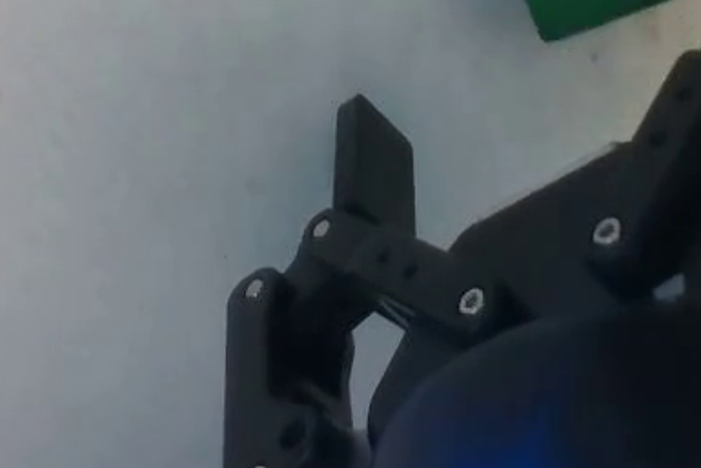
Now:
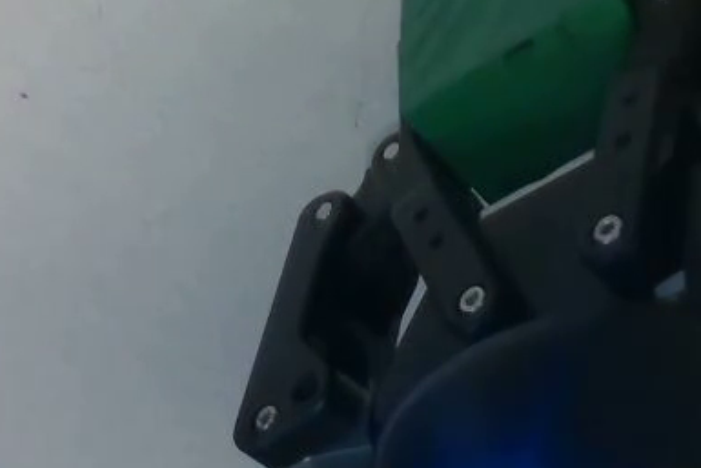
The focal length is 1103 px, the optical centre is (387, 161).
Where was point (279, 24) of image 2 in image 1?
[231, 22]
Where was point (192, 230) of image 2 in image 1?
[87, 292]
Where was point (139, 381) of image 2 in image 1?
out of view
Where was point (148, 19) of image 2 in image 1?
[42, 6]
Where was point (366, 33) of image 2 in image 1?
[353, 40]
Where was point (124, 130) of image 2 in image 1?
out of view
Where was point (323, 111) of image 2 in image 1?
[282, 142]
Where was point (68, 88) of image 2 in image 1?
out of view
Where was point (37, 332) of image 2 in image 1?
out of view
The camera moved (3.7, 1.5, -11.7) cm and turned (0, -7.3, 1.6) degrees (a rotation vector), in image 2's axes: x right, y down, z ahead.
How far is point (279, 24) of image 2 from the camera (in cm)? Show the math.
In image 1: (231, 22)
Lens distortion: small
Without the rotation = (231, 22) rotated by (0, 7.3, -1.6) degrees = (369, 26)
Shift in x = 369 - 279 = 90 px
Pixels from centre = 369 - 387 = -18 px
Depth = (focal length * move right - pixels from centre * move ahead) / shift = (1103 * 3.7 - (-18) * (-11.7)) / 90 = (4081.1 - 210.6) / 90 = 3870.5 / 90 = 43.0 cm
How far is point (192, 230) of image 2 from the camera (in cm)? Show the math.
In image 1: (87, 292)
Lens distortion: small
Without the rotation = (87, 292) rotated by (0, 7.3, -1.6) degrees = (237, 295)
Shift in y = 295 - 230 = 65 px
Pixels from centre = 295 - 161 = 134 px
Depth = (focal length * move down - pixels from centre * move ahead) / shift = (1103 * 1.5 - 134 * (-11.7)) / 65 = (1654.5 - (-1567.8)) / 65 = 3222.3 / 65 = 49.6 cm
